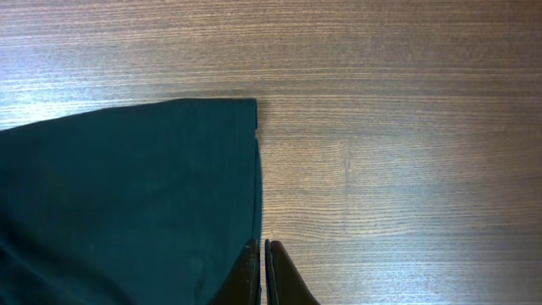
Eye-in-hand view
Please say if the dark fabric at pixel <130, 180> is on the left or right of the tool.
Left
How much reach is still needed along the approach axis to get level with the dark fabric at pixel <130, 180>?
15.8 centimeters
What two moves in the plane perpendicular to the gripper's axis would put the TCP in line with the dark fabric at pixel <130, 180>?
Left 13.5 centimeters, down 6.5 centimeters
